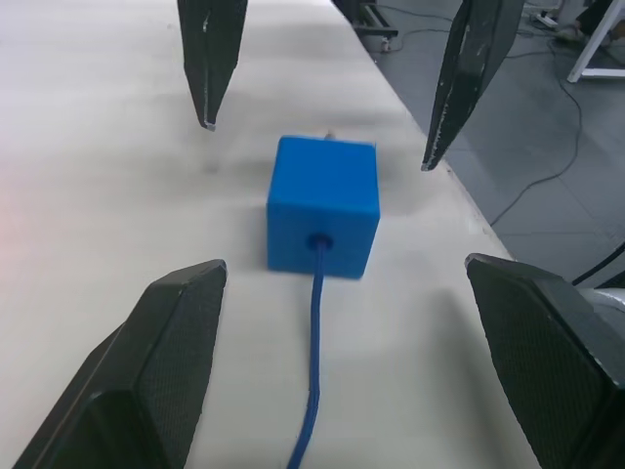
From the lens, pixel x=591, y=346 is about 2 in away.
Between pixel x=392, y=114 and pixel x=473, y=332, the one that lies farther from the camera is pixel x=392, y=114.
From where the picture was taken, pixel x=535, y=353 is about 3 in away.
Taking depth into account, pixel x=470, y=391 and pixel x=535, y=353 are 1 in apart.
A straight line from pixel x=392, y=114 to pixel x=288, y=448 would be 6 in long.
